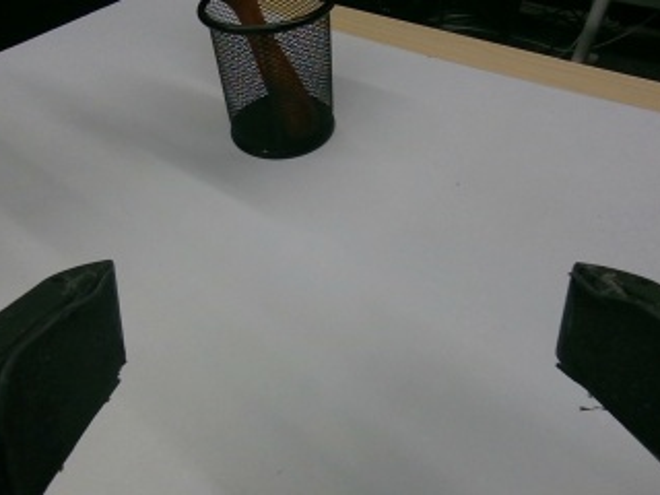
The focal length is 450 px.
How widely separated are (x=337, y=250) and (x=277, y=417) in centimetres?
10.4

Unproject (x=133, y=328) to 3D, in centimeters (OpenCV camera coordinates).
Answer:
(-10.8, 4.5, 23.7)

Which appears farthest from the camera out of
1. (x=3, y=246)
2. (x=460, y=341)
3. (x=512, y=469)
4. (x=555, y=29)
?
(x=555, y=29)

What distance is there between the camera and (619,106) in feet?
1.166

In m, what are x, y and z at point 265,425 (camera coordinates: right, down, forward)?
(-0.030, 0.082, 0.203)

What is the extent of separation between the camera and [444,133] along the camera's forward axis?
0.343 metres

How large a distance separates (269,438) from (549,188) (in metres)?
0.232

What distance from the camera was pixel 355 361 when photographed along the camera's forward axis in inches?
8.78

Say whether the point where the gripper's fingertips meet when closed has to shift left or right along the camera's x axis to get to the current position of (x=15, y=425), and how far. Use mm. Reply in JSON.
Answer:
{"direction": "left", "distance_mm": 41}

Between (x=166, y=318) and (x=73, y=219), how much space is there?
116 millimetres

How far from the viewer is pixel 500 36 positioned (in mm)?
1593

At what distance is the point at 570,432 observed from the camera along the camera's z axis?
200mm

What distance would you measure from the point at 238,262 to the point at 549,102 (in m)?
0.276

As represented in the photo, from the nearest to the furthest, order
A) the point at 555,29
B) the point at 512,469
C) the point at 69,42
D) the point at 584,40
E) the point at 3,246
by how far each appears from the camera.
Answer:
the point at 512,469
the point at 3,246
the point at 69,42
the point at 584,40
the point at 555,29

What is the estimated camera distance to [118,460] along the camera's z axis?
193mm

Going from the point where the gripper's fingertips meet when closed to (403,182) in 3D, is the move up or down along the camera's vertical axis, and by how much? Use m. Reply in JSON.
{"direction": "up", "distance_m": 0.051}

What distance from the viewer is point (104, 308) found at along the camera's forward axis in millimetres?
73

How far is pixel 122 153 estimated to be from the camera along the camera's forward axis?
0.341 meters

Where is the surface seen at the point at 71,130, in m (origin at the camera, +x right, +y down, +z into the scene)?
(-0.220, -0.099, 0.365)

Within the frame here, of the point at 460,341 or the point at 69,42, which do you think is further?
the point at 69,42

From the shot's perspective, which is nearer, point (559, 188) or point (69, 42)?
point (559, 188)

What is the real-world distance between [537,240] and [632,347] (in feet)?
0.692

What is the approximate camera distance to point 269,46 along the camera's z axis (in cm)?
26.5

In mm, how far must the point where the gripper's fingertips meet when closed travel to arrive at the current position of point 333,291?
140

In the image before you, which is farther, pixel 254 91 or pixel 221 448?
pixel 254 91

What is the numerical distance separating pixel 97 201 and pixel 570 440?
31.0 cm

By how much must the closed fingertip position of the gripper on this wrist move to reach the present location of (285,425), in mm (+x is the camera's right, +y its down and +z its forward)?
(-21, 75, 90)
